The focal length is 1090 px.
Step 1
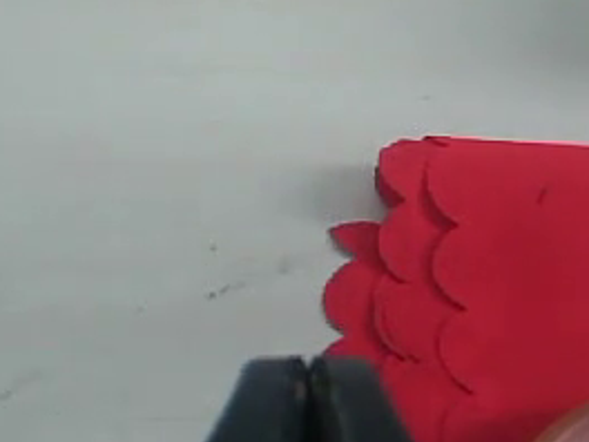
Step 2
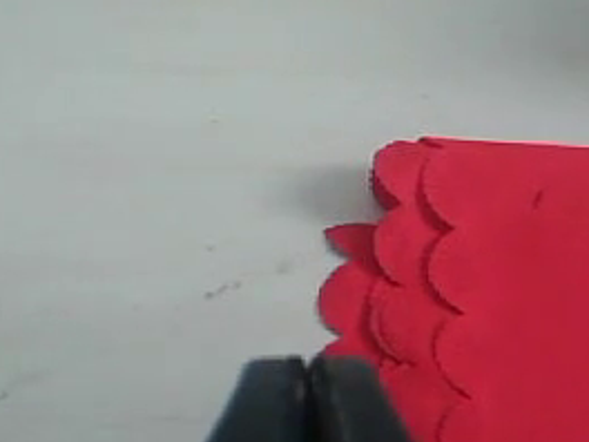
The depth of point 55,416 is 33.0 centimeters.
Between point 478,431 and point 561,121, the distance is 17.7 centimeters.
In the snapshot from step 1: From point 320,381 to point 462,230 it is 28.4 centimeters.
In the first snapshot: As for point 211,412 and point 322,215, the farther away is point 322,215.
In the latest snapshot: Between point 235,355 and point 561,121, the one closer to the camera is point 235,355.
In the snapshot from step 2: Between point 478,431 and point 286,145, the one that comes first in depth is point 478,431.
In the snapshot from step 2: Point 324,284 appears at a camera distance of 37.2 centimeters.
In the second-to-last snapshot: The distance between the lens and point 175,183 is 41.5 centimeters.
